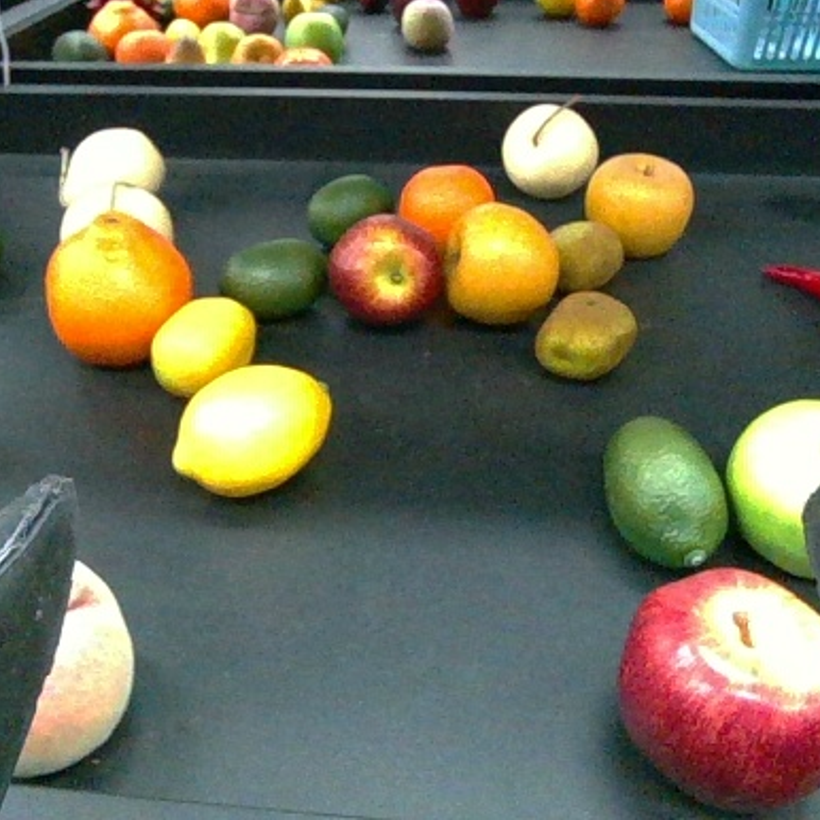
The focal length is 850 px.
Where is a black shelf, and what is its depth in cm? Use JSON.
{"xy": [411, 648], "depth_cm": 39.6}
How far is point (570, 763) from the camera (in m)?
0.342
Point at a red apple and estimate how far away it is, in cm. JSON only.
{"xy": [738, 689], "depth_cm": 28.7}
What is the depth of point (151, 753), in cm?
35.0
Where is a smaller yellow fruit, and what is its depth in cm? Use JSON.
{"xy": [205, 345], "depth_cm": 54.1}
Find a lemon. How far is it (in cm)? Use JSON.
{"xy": [251, 430], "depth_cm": 46.5}
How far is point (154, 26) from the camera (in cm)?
124.4
